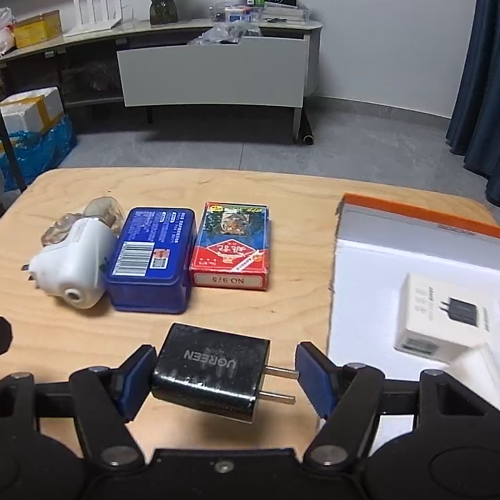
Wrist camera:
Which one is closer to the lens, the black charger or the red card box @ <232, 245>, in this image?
black charger
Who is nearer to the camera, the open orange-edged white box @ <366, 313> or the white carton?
white carton
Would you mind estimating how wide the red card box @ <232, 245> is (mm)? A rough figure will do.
57
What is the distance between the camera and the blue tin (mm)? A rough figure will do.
251
